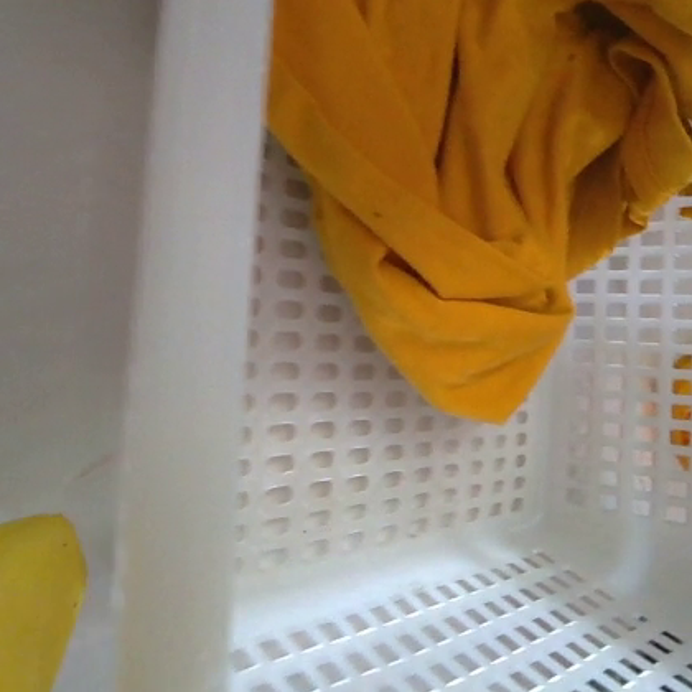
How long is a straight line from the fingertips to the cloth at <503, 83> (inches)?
6.3
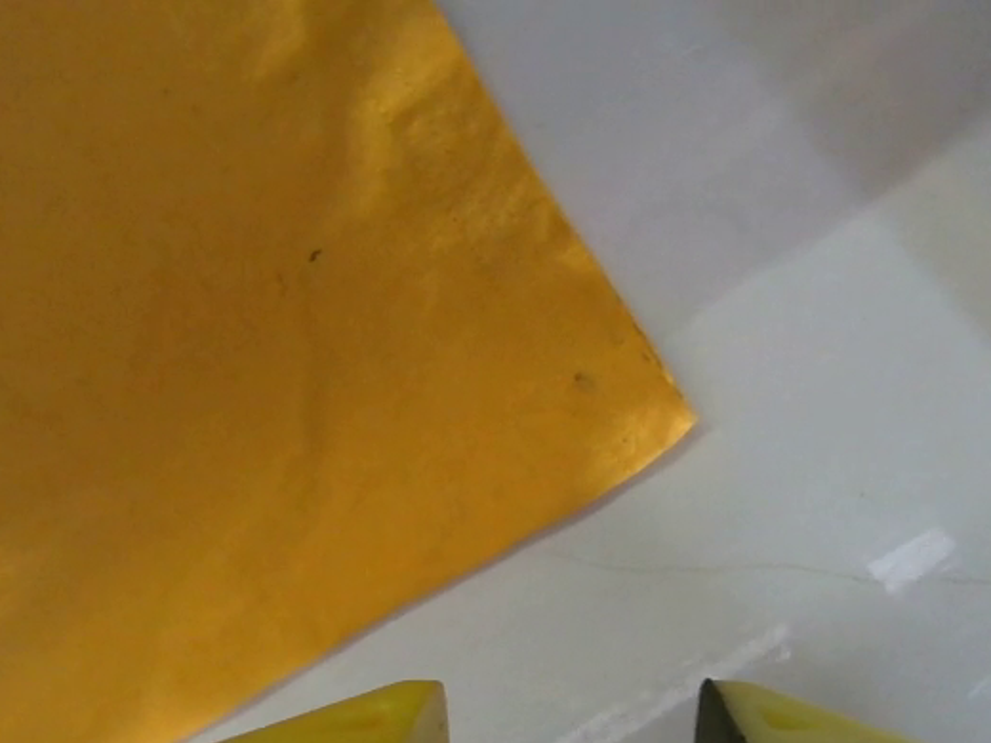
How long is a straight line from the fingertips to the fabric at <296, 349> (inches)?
4.4
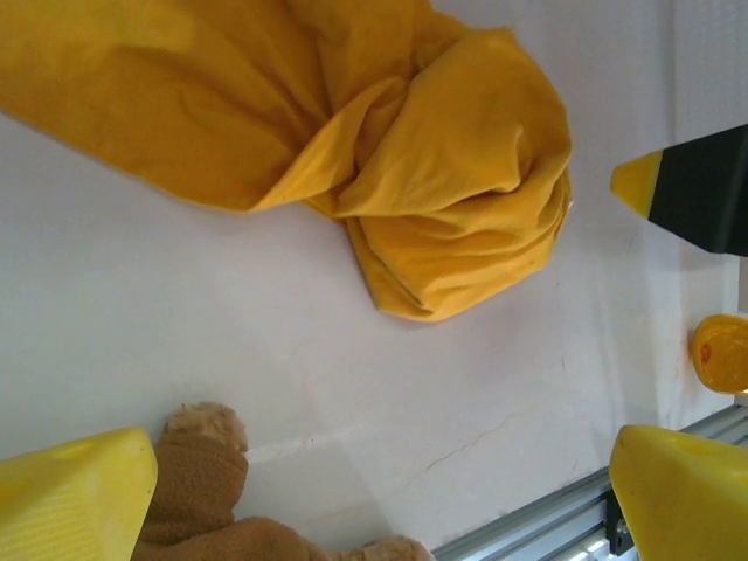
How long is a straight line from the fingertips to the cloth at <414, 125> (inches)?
6.9
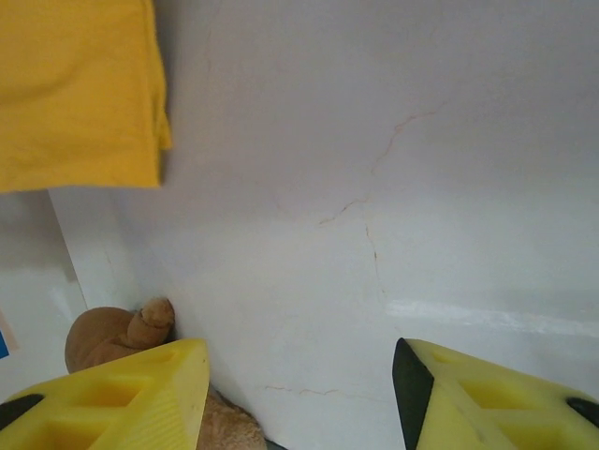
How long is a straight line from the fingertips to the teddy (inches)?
17.0
